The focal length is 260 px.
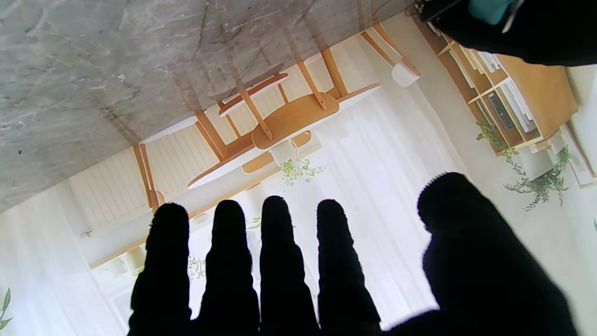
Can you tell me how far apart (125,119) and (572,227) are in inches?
32.84

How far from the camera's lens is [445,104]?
1.609 feet

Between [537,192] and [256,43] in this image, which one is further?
[537,192]

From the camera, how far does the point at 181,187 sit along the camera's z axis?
1.622 feet

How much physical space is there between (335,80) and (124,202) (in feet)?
1.540

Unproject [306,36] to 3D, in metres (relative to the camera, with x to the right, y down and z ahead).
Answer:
(0.021, -0.196, 0.373)

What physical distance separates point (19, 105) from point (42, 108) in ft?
0.067

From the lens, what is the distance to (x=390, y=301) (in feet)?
1.492

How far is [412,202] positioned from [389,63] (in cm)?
27.4

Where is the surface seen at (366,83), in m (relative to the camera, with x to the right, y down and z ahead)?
(0.145, -0.168, 0.495)

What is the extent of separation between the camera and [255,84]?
1.602 feet

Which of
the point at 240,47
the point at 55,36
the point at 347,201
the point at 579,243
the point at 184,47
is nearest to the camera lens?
the point at 55,36

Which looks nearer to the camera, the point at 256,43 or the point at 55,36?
the point at 55,36

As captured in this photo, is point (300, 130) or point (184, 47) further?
point (300, 130)

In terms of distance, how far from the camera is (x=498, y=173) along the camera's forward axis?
18.99 inches

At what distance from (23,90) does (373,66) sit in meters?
0.500

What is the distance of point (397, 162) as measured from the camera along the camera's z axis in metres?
0.476

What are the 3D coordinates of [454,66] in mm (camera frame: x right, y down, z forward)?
(321, -203, 499)

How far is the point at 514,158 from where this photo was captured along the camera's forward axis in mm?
486

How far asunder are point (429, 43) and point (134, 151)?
0.623 metres

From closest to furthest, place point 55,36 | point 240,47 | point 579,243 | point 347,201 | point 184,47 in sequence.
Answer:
point 55,36
point 184,47
point 240,47
point 347,201
point 579,243

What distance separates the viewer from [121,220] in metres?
0.482

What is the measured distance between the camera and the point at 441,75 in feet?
1.633
